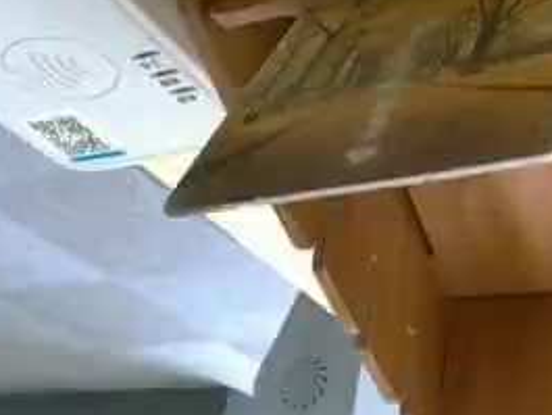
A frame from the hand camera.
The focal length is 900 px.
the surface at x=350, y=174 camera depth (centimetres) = 11.1
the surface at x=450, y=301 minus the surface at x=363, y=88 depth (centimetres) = 13.7
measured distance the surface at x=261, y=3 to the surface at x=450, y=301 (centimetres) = 13.0
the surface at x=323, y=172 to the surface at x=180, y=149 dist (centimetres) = 19.1
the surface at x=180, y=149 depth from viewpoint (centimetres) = 30.1
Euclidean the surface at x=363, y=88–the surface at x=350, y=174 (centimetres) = 2.3
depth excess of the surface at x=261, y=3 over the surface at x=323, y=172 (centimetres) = 5.3
